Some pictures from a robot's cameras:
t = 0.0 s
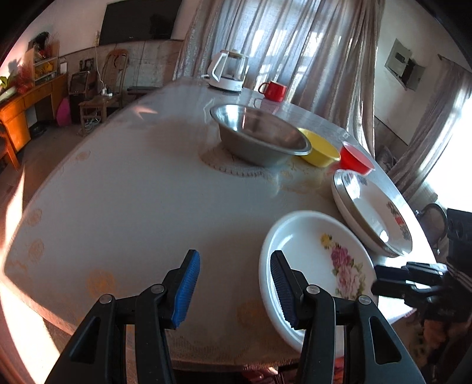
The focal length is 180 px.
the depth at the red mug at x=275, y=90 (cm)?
Around 66.2 cm.
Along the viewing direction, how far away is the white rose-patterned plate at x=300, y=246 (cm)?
18.3 cm or so.
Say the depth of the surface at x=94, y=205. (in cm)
The depth is 15.1 cm.
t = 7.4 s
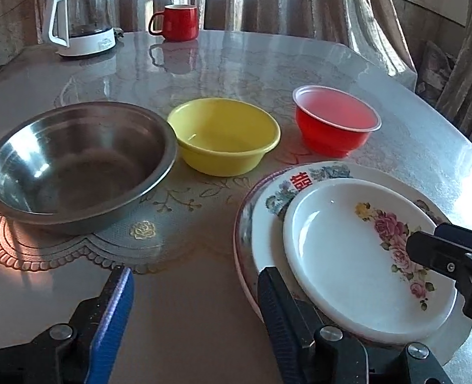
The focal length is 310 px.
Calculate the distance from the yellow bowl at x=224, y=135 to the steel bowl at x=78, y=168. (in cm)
It comes to 16.8 cm.
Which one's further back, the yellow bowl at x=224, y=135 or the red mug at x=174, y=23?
The red mug is deeper.
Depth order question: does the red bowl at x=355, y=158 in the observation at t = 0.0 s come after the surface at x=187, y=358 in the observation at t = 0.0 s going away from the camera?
yes
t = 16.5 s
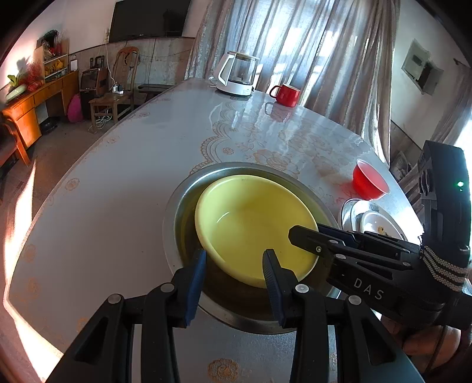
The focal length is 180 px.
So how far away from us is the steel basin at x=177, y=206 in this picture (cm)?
Approximately 14.6 cm.
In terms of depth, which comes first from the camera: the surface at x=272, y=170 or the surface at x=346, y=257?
Looks like the surface at x=346, y=257.
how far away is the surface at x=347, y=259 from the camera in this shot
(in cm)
I'd say 9.1 cm.
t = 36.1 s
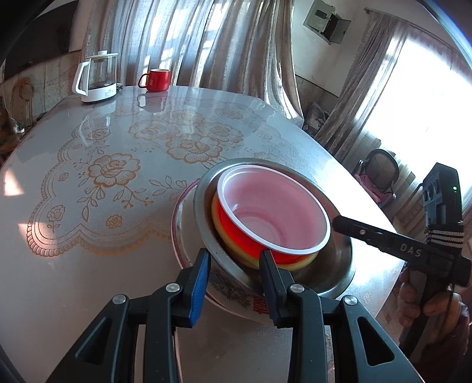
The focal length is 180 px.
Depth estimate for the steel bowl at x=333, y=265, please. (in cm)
Looks like 15.8 cm.
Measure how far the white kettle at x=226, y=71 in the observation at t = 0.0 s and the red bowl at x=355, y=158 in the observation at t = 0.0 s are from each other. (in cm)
Around 54.0 cm, point to point.
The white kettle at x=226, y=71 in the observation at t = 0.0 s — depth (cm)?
Close to 54.5 cm.
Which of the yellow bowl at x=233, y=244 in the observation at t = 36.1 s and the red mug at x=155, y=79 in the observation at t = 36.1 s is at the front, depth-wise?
The yellow bowl is the nearer one.
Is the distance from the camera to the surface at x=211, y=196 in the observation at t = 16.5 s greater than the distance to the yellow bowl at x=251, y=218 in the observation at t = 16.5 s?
no
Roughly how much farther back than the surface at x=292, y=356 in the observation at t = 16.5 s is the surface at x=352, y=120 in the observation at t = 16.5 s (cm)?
128.2 cm more distance.
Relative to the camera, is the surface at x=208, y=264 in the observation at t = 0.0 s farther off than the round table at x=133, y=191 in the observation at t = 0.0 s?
no
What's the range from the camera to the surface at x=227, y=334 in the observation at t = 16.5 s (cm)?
13.3 cm from the camera.
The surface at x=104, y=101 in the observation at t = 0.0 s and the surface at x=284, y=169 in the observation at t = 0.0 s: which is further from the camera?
The surface at x=104, y=101 in the observation at t = 0.0 s, by depth.
